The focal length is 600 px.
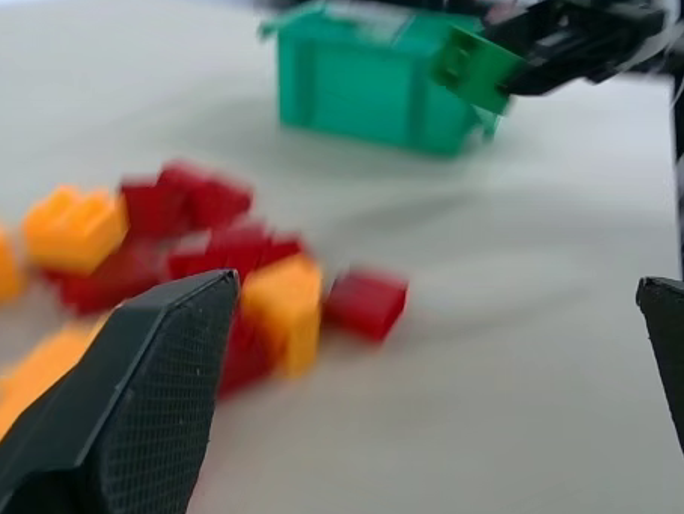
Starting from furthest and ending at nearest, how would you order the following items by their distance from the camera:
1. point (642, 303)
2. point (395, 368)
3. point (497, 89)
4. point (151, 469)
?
point (497, 89), point (395, 368), point (642, 303), point (151, 469)

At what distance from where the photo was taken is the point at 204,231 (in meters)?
0.310

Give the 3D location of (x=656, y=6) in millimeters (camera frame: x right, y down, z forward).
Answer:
(171, -137, 306)

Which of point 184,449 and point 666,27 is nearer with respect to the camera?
point 184,449

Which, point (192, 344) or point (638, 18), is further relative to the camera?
point (638, 18)

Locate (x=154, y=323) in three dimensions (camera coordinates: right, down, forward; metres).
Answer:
(-0.023, 0.008, 0.075)

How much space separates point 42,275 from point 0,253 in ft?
0.077

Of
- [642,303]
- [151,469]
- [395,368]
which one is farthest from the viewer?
[395,368]

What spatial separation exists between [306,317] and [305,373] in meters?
0.023

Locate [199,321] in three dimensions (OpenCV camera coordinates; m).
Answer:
(-0.020, 0.009, 0.086)

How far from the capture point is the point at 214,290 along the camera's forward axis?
95 millimetres

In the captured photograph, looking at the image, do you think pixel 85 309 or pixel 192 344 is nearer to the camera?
pixel 192 344

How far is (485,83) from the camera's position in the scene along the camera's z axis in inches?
13.17

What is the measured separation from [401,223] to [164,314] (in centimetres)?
26.4

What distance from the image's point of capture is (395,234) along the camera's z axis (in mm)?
324

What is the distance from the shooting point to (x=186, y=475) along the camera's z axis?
0.079 metres

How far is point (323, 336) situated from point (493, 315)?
0.253 ft

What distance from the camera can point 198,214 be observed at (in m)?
0.306

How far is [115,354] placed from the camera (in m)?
0.070

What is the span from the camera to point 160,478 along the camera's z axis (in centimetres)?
7.1

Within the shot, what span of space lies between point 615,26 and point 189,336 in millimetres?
314

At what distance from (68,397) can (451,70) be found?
313 millimetres

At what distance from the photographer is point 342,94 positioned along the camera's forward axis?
0.432m
